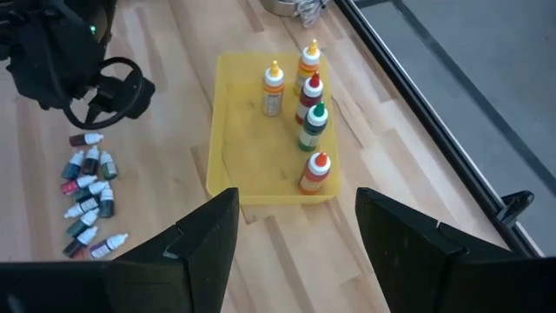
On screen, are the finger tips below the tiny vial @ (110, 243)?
no
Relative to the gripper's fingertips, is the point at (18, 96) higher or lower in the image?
higher
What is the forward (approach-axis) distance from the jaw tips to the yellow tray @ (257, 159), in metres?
0.340
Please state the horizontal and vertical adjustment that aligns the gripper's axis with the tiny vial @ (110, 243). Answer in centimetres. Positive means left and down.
(+24.1, +19.8)
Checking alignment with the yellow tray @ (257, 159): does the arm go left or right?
left
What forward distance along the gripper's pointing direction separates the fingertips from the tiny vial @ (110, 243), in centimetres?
22.4
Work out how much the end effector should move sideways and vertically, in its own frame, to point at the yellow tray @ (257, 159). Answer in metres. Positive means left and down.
(+0.042, +0.118)
